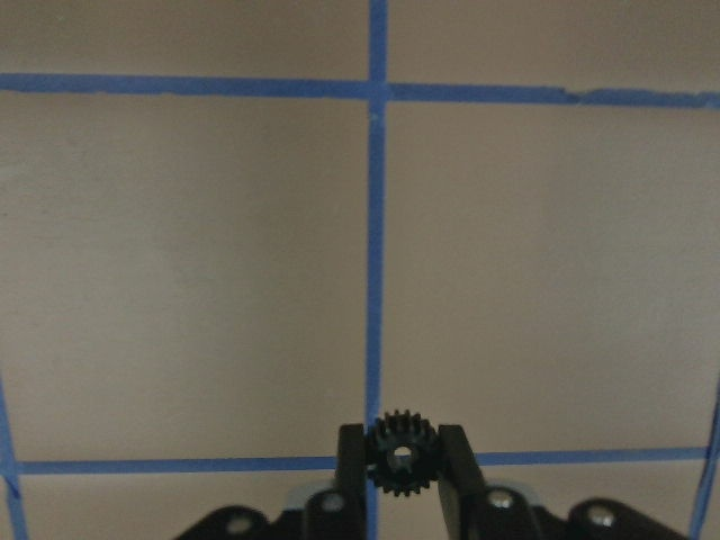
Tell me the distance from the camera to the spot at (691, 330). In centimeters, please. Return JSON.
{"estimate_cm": 34.4}
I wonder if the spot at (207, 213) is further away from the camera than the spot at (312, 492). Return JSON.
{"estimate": false}
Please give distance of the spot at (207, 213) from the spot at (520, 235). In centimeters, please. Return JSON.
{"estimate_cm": 18.9}
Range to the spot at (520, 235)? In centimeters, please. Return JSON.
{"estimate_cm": 32.1}
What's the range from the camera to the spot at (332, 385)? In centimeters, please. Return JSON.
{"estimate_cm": 34.1}
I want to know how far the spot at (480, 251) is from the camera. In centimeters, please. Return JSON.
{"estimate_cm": 32.2}
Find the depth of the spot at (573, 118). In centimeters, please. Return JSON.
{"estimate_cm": 30.3}
